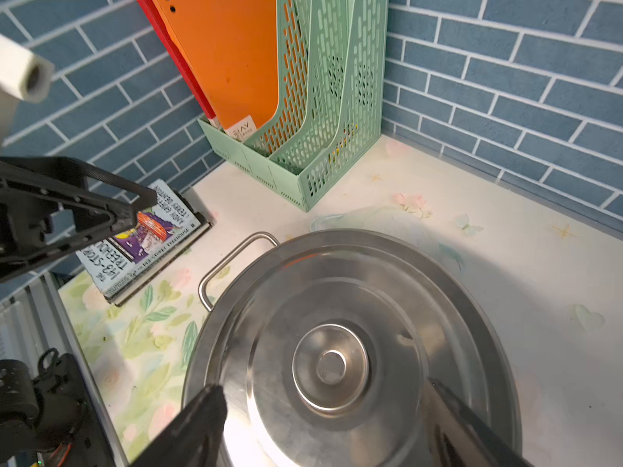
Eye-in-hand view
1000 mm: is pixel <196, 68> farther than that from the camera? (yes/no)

no

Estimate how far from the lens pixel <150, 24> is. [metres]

0.468 m

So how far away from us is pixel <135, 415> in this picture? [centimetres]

38.6 cm

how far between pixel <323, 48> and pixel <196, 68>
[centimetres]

23.2 cm

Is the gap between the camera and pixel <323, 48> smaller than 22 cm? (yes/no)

no

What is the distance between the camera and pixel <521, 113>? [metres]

0.426 m

